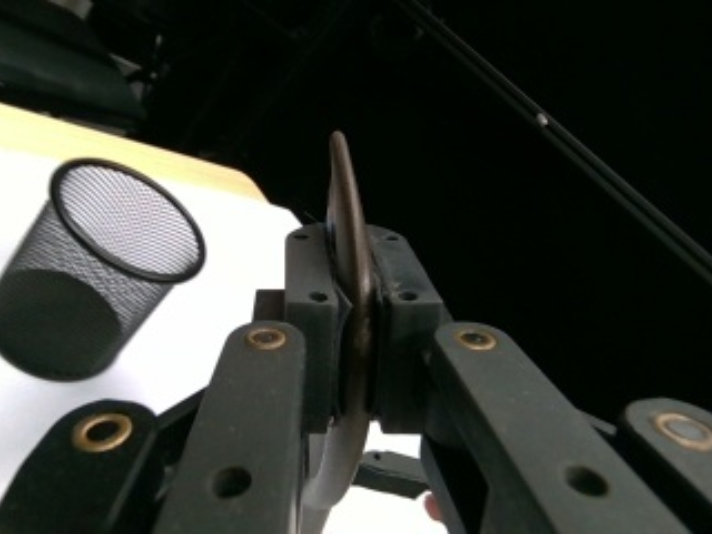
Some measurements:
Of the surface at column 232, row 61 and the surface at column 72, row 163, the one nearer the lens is the surface at column 72, row 163.
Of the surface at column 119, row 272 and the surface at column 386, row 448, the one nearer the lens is the surface at column 119, row 272.
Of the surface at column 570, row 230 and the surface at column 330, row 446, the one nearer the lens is the surface at column 330, row 446.
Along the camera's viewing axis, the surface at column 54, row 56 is 95.5 cm out.
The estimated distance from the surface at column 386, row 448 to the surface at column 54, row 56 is 103.6 cm.
